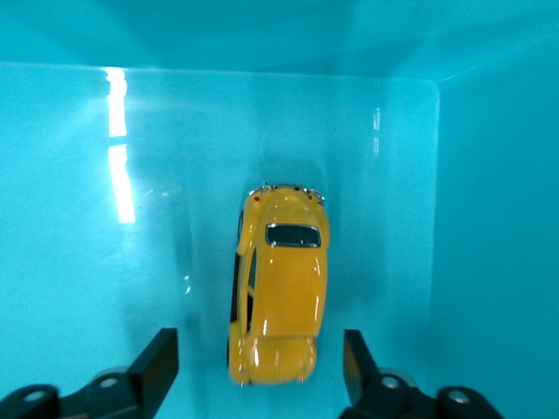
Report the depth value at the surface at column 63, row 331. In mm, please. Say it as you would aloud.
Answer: one hundred seventy millimetres
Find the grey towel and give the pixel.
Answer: not found
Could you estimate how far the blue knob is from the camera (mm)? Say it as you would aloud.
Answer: blue knob not visible
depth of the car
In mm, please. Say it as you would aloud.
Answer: one hundred forty-nine millimetres
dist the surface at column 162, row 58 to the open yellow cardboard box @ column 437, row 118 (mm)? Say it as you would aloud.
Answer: open yellow cardboard box not visible
